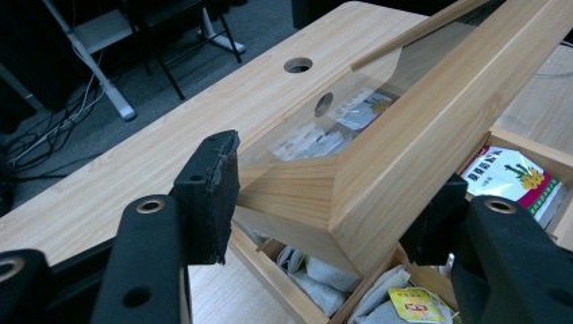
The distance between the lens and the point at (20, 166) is 150.3 cm.
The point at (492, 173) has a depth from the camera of 23.3 cm.
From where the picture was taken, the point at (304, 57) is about 51.7 cm away.
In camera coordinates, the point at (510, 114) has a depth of 36.0 cm.
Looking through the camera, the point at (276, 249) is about 22.3 cm away.
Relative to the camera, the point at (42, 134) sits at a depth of 165.8 cm.
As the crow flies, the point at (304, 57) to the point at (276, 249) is 38.9 cm.
